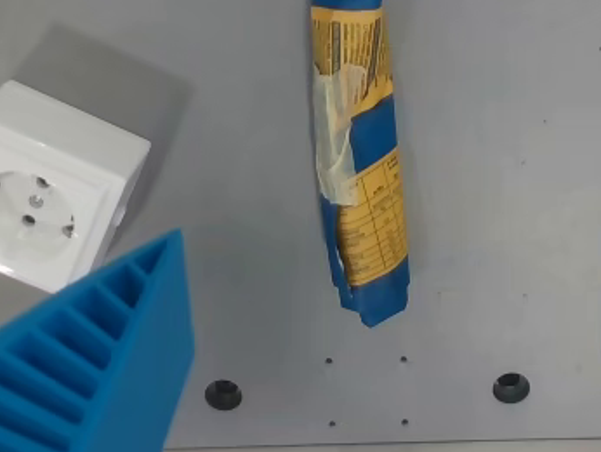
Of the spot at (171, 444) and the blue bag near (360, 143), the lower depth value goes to the blue bag near (360, 143).
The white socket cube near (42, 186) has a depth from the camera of forty-four centimetres.
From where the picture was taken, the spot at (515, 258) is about forty-eight centimetres away.
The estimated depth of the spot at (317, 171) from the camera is forty-six centimetres.
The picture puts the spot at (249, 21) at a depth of forty-four centimetres.
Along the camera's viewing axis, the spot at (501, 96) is forty-four centimetres out.
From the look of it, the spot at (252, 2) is forty-four centimetres from the camera.
